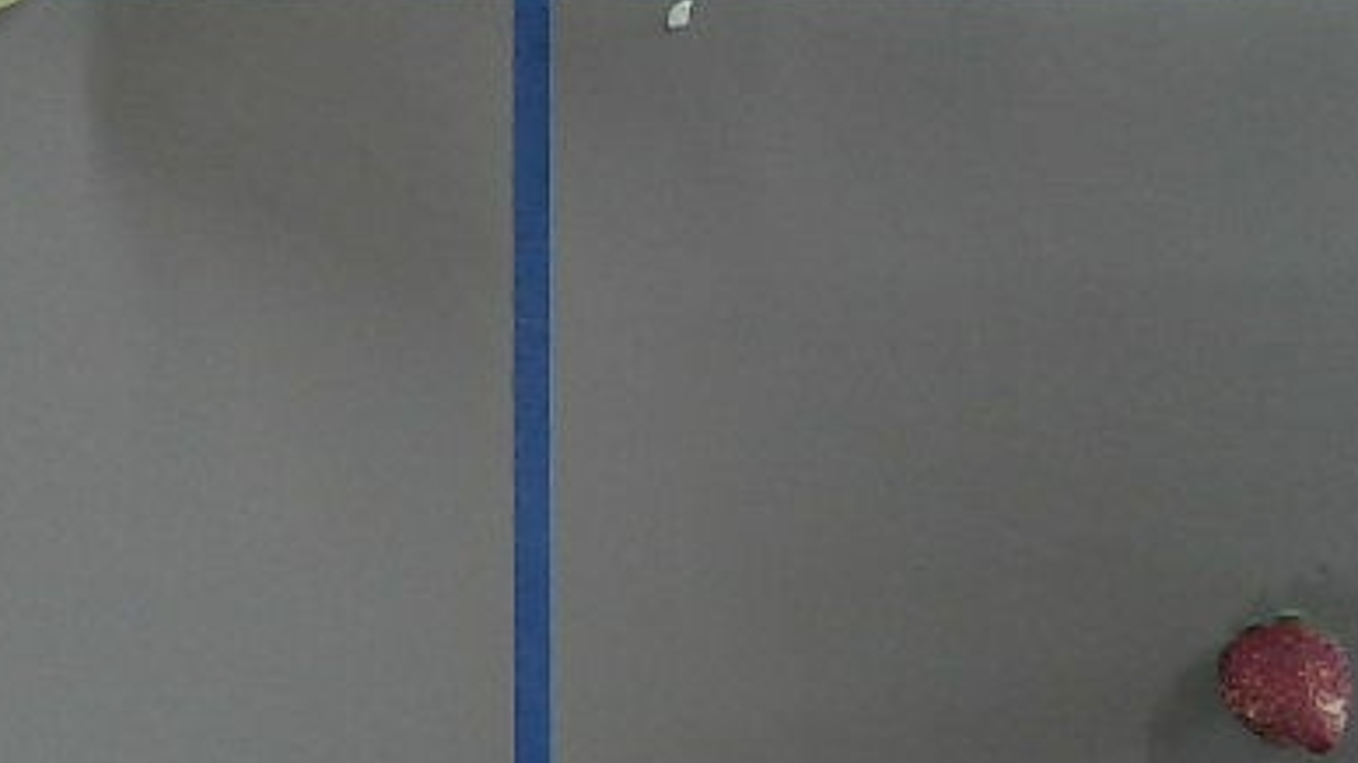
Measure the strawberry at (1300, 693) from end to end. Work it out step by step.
Actual size ≈ 3.2 cm
Endpoints: (1241, 634), (1340, 733)
Size in the image = sqrt((1340 - 1241)^2 + (733 - 634)^2) = 140 px
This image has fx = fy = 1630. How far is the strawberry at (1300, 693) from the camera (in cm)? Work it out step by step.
Distance from the camera = focal length * actual size / size in the image = 1630 * 3.2 / 140 = 37.3 cm
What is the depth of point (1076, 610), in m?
0.426
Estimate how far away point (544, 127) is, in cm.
42.8
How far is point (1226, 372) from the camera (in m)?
0.424
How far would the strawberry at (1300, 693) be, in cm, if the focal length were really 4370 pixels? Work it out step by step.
Distance from the camera = focal length * actual size / size in the image = 4370 * 3.2 / 140 = 99.9 cm
